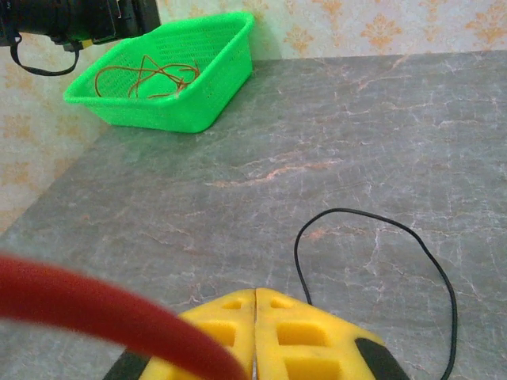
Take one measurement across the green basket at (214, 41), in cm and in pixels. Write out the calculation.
Physical size ~ 38.0 cm
Edge pixels: (63, 96), (251, 66)
Size in the image = sqrt((251 - 63)**2 + (96 - 66)**2) = 190 px
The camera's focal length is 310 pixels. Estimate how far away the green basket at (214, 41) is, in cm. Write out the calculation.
Depth = focal length * physical size / size in the image = 310 * 38.0 / 190 = 62.0 cm
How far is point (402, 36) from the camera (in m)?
0.47
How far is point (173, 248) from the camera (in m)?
0.39
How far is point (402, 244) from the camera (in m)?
0.29
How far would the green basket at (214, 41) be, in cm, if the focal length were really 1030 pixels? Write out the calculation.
Depth = focal length * physical size / size in the image = 1030 * 38.0 / 190 = 206.0 cm
